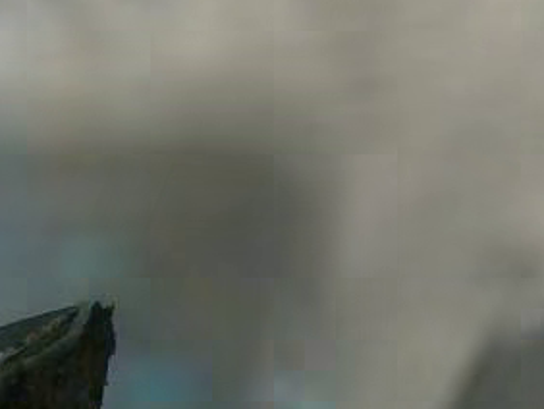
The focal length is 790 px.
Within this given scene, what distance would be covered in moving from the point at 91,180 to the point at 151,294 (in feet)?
0.059

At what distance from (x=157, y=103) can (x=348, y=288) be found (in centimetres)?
3.4

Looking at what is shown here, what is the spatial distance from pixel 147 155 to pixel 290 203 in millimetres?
18

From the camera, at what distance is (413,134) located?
9.3 cm

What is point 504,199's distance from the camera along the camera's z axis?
0.097 meters

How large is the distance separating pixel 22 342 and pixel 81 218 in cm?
2.0

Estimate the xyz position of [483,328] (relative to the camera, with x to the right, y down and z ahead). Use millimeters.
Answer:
(29, 17, 104)

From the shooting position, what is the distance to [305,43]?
89 mm

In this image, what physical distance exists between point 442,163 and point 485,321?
0.079 ft

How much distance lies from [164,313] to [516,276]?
4.7 cm

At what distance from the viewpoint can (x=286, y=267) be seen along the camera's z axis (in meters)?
0.100

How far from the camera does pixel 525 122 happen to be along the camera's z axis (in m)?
0.093

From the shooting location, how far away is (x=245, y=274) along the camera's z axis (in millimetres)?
102

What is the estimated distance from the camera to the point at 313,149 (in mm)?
93

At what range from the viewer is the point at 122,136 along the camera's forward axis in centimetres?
9.4

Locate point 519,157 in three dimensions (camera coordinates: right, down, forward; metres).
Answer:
(0.030, -0.006, 0.095)

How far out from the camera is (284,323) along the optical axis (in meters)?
0.105

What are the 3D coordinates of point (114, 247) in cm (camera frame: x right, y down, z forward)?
(-2.0, 0.6, 10.1)
